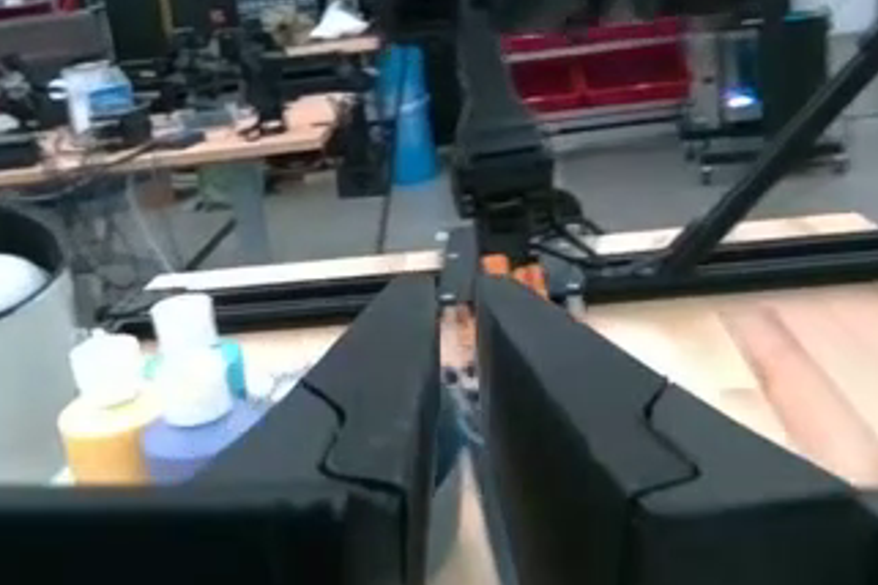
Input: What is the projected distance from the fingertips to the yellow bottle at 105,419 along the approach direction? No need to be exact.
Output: 9 inches
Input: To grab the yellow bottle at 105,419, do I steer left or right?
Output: left
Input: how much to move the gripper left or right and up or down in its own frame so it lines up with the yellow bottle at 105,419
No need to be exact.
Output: left by 5 inches and down by 7 inches
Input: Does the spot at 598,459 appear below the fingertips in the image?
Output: yes
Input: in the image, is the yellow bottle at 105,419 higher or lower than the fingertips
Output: lower
